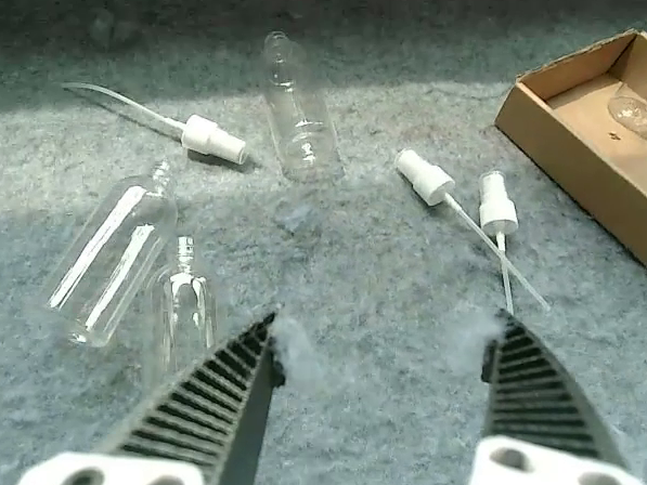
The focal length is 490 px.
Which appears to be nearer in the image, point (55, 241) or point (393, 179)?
point (55, 241)

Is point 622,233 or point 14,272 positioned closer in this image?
point 14,272

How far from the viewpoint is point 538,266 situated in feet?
1.041

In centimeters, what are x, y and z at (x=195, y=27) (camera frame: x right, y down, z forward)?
(-10.1, -16.9, 38.5)

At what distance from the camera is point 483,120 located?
0.375 m

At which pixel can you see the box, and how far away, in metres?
(576, 135), 0.330 metres

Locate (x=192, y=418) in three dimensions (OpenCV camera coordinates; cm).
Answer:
(-2.5, 3.4, 9.4)

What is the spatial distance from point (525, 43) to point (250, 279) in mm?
321

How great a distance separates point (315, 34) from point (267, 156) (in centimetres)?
13.2

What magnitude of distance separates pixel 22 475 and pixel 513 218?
30.0cm

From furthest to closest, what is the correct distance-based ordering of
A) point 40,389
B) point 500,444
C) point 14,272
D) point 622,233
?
point 622,233 → point 14,272 → point 40,389 → point 500,444

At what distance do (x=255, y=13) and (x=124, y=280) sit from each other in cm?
25.9

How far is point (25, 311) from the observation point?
0.862 feet

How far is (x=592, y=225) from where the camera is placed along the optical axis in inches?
13.42

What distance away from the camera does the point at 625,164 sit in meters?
0.370

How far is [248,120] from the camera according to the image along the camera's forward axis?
1.137 feet

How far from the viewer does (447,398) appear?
0.269 m

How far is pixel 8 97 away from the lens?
33.0cm
